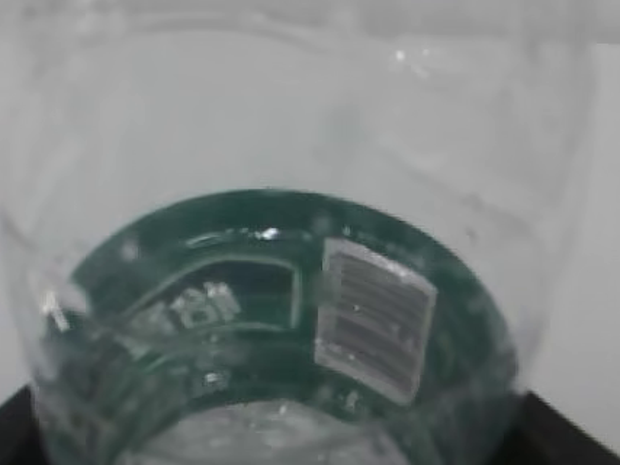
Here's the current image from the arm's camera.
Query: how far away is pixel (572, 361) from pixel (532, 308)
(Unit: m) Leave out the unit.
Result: 0.021
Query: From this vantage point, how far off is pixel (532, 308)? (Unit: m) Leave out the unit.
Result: 0.214
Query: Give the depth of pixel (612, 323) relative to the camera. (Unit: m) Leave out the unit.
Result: 0.211
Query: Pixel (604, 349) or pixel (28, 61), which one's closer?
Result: pixel (604, 349)
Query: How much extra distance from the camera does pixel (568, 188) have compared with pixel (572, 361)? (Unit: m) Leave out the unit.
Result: 0.065
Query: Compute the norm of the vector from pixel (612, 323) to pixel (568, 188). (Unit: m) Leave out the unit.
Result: 0.068
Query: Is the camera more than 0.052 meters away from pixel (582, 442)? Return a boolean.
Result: True
